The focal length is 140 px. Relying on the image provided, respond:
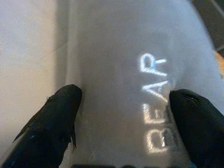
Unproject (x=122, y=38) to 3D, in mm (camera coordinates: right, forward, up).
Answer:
(7, 101, 33)

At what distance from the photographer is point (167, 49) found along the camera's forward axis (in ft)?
0.338

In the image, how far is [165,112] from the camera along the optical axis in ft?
0.284

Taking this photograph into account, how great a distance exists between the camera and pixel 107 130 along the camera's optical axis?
0.268 feet

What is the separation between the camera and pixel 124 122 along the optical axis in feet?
0.264

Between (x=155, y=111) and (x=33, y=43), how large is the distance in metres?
0.171

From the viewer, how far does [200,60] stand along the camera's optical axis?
0.374 feet

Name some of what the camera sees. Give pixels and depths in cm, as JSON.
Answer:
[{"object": "pillow", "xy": [119, 70], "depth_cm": 9.4}]

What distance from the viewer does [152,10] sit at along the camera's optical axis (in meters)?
0.112

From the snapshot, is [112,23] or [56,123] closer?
[56,123]

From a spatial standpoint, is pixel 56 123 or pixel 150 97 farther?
pixel 150 97

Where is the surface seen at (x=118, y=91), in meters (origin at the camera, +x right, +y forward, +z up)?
(0.004, 0.089, -0.004)

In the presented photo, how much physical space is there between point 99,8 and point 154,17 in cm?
4.5

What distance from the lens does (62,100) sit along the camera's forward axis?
0.078m

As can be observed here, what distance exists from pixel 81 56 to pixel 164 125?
77 millimetres

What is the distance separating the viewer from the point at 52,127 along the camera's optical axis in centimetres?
6.1

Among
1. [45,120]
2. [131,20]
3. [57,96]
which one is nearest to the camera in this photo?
[45,120]
